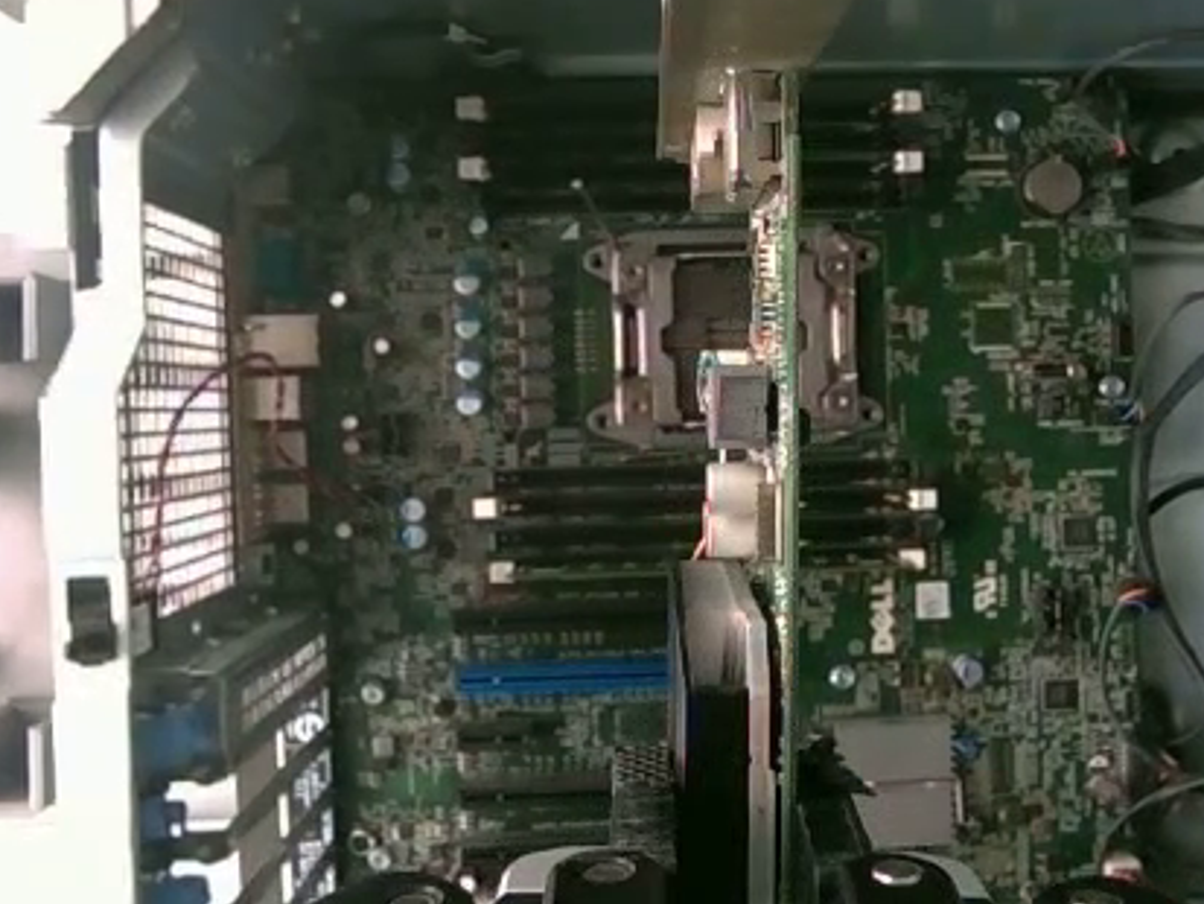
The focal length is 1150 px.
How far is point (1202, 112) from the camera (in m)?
0.420
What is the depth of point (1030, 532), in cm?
40.9
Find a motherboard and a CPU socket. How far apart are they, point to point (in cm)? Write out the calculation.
Motherboard: pixel (517, 287), depth ≈ 39.8 cm
CPU socket: pixel (677, 281), depth ≈ 40.0 cm
Difference across the image ≈ 5.5 cm
Depth difference = 40.0 - 39.8 = 0.2 cm
Total distance = √(difference across the image² + depth difference²) = √(5.5² + 0.2²) = 5.5 cm
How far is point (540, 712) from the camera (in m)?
0.404
